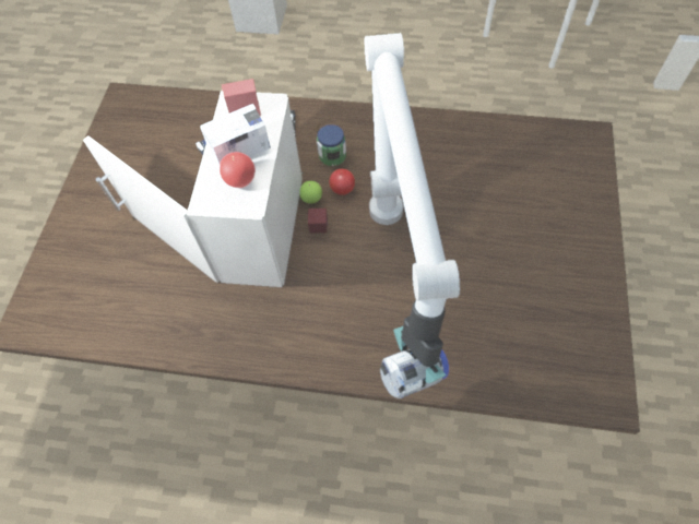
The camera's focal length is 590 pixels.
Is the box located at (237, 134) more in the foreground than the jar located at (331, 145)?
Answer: yes
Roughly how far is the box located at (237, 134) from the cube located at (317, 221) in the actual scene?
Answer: Close to 38 centimetres.
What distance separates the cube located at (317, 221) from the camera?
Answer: 158 centimetres, roughly.
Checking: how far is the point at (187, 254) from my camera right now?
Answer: 155 centimetres from the camera.
